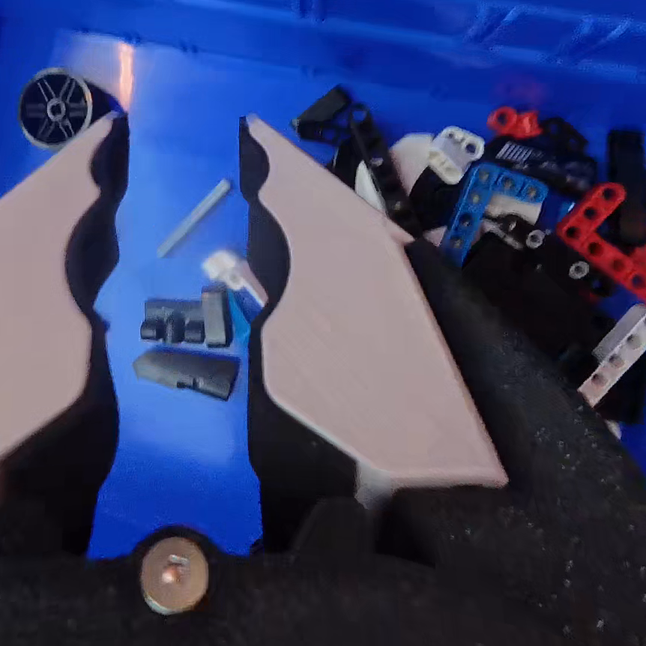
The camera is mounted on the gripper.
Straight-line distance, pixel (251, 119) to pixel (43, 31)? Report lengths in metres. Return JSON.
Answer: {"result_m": 0.145}
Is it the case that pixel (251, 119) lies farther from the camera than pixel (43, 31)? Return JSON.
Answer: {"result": false}
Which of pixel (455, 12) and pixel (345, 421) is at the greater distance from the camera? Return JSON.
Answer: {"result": "pixel (455, 12)"}
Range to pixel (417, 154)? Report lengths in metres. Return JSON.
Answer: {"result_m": 0.213}
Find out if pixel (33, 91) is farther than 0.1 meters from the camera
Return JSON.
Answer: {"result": true}
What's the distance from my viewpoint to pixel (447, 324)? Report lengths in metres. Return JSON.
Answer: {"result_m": 0.089}
